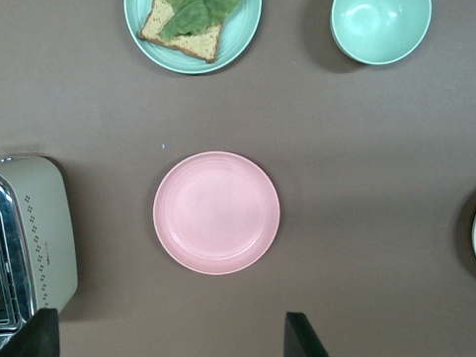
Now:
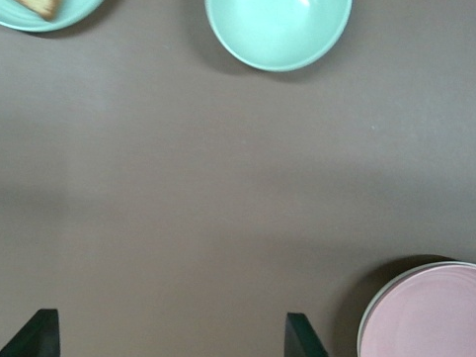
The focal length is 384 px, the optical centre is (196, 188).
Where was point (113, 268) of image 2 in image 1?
[279, 233]
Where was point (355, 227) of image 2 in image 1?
[452, 165]
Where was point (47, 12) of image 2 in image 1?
[211, 57]
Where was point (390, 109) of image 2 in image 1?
[463, 74]
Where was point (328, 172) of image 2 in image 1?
[426, 128]
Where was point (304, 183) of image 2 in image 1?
[410, 140]
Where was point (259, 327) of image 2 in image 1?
[394, 254]
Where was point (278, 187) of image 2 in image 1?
[392, 147]
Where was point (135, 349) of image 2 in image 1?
[304, 291]
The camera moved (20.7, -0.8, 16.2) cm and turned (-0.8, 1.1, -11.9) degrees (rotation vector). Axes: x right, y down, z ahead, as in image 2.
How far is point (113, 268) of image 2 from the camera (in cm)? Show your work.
In image 1: (279, 233)
Lens distortion: small
Without the rotation = (279, 233) rotated by (0.8, -1.1, 11.9) degrees = (261, 243)
Parallax in x = 261 - 113 = 148 px
Pixels from centre = 261 - 196 = 65 px
Depth = (focal length · move right - pixels from centre · move ahead) / parallax = (384 · 20.7 - 65 · 16.2) / 148 = (7948.8 - 1053) / 148 = 6895.8 / 148 = 46.6 cm
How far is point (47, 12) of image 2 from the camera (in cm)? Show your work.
In image 1: (211, 57)
Lens distortion: small
Without the rotation = (211, 57) rotated by (0.8, -1.1, 11.9) degrees = (231, 56)
Parallax in x = 231 - 47 = 184 px
Pixels from centre = 231 - 196 = 35 px
Depth = (focal length · move right - pixels from centre · move ahead) / parallax = (384 · 20.7 - 35 · 16.2) / 184 = (7948.8 - 567) / 184 = 7381.8 / 184 = 40.1 cm
